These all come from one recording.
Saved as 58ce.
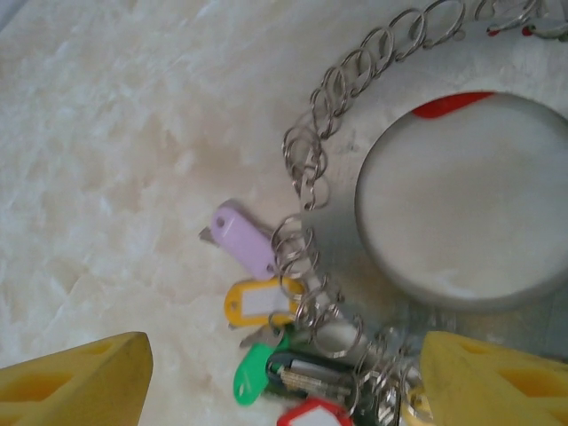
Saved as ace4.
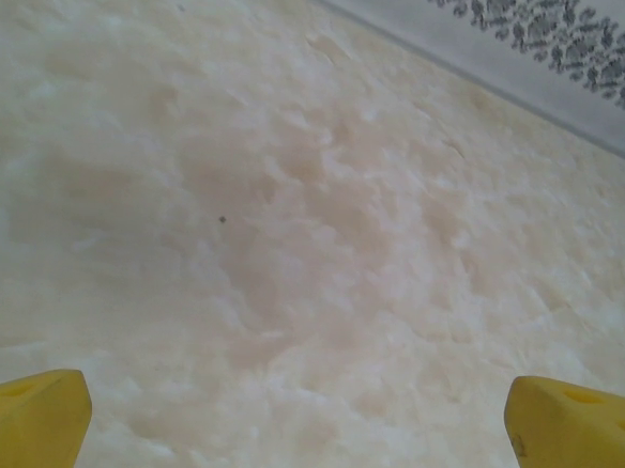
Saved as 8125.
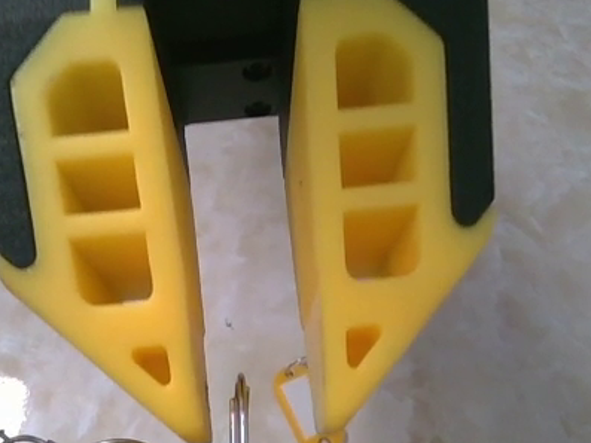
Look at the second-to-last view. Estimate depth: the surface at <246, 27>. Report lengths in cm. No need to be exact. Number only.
36
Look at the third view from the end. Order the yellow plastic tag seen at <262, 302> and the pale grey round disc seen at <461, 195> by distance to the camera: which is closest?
pale grey round disc
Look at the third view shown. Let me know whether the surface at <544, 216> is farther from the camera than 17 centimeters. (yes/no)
yes
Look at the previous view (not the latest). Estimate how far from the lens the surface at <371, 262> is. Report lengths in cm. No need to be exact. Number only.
31
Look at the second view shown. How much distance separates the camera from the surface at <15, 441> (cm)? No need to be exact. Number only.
7
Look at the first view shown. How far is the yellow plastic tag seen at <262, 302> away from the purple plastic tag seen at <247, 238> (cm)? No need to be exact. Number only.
3
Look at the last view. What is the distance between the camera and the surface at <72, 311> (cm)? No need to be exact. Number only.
8
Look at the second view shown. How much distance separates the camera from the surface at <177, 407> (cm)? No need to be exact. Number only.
21
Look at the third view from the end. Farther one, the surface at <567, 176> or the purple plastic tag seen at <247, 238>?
purple plastic tag seen at <247, 238>
